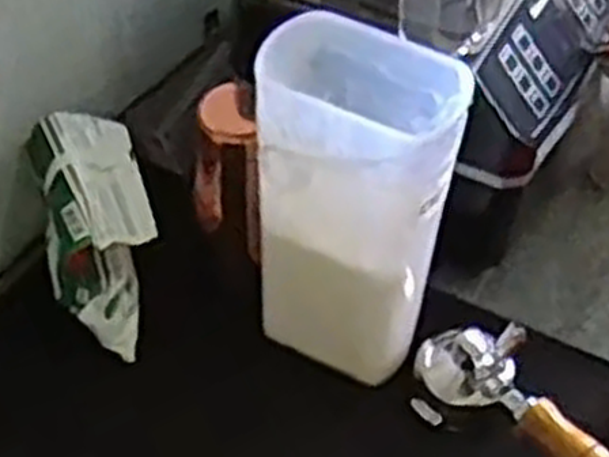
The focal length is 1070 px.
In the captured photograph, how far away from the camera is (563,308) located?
0.81 meters

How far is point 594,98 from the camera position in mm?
851

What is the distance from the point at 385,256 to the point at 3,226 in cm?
28.8

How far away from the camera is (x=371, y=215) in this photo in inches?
24.82

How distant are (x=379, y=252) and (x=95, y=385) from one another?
0.23 m

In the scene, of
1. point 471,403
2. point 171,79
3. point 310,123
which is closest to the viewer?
point 310,123

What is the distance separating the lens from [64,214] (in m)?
0.69

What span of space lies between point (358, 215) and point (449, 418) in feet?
0.57

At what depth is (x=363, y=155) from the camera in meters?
0.60

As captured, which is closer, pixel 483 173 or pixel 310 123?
pixel 310 123

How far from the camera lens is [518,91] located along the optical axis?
0.72 m

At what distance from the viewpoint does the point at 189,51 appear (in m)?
0.91

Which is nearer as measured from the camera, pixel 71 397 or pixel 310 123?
pixel 310 123

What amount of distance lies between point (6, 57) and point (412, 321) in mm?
319

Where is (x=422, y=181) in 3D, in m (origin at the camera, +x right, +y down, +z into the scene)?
(0.067, -0.027, 0.608)

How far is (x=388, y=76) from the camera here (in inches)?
25.54

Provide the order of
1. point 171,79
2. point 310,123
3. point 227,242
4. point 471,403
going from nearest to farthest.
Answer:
point 310,123 < point 471,403 < point 227,242 < point 171,79

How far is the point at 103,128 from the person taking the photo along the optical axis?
2.428ft

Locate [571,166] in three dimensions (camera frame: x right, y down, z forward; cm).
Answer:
(22.2, -5.1, 88.3)

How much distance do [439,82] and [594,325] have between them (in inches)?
10.37

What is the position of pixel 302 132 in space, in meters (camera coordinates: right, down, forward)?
(-0.001, -0.054, 0.606)

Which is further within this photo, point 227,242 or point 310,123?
point 227,242

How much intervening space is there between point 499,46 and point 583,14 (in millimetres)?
123
